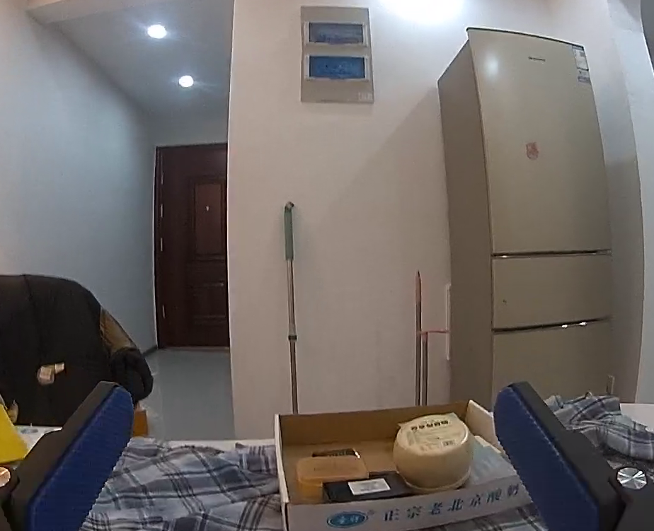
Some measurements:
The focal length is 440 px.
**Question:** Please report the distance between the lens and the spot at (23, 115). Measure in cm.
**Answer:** 189.8 centimetres

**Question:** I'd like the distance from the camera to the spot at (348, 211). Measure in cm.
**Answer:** 180.5 centimetres

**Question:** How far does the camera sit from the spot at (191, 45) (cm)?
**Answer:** 267.9 centimetres

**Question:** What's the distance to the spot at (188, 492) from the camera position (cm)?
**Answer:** 34.4 centimetres

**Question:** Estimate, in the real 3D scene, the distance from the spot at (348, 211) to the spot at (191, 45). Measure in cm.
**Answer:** 189.4 centimetres

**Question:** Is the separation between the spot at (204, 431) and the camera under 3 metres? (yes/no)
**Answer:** Yes

